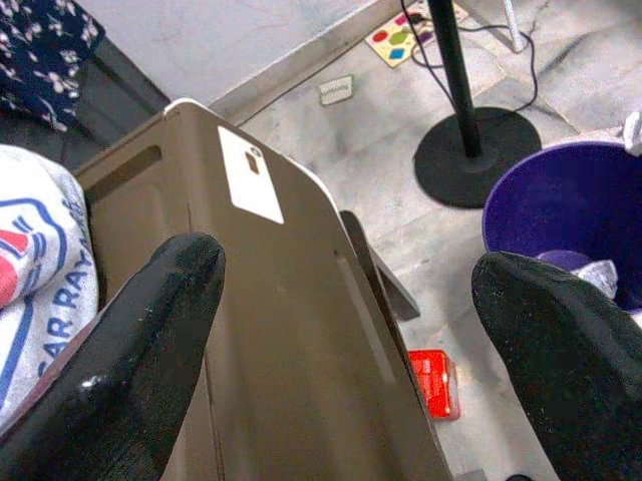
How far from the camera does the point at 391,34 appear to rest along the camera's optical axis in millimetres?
1283

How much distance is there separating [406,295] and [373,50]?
844 millimetres

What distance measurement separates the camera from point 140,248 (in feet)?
1.022

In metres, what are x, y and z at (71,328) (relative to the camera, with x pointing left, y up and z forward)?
(0.166, -0.057, 0.268)

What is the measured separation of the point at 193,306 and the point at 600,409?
0.070m

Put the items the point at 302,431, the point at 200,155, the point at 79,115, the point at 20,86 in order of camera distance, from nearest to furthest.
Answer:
the point at 302,431, the point at 200,155, the point at 20,86, the point at 79,115

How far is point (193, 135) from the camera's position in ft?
1.069

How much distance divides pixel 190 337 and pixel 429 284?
0.877 metres

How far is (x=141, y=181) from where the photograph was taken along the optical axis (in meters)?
0.345

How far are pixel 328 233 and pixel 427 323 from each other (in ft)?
1.826

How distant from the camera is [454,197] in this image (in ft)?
3.108

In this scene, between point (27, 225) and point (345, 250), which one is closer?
point (27, 225)

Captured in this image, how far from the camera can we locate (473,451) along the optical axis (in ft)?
2.466

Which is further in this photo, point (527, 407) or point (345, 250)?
point (345, 250)

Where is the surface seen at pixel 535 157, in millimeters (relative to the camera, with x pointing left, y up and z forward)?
(-323, 128, 621)

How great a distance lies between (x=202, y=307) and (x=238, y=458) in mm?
135

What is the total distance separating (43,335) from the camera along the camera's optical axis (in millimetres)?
250

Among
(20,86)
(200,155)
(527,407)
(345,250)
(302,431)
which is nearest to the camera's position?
(527,407)

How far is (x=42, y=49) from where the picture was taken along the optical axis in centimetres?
84.3

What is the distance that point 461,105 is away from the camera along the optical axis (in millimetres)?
829

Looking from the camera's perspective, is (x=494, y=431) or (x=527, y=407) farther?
(x=494, y=431)

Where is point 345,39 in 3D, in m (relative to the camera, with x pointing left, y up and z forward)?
(-0.071, 0.655, 1.320)

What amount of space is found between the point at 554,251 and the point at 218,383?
78.6cm
